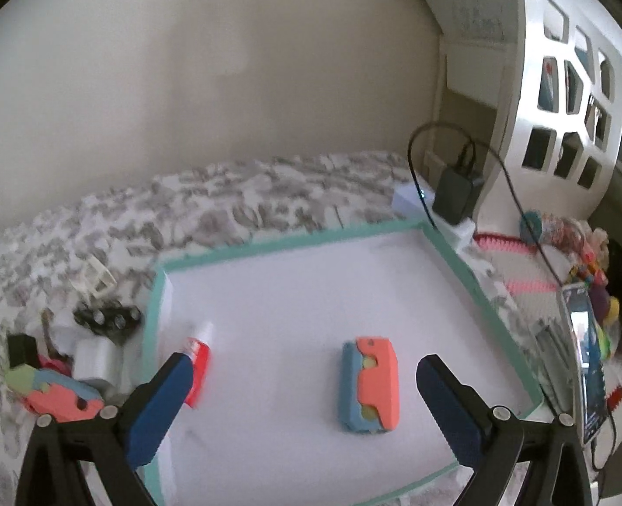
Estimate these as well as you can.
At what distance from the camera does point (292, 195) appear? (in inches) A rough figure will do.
15 in.

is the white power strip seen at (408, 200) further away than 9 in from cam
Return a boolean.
True

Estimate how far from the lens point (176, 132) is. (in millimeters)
452 mm.

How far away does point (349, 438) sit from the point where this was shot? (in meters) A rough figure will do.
0.15 m.

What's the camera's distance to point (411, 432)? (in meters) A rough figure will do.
0.15 m.

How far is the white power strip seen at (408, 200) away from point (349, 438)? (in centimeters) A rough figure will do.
28 cm.

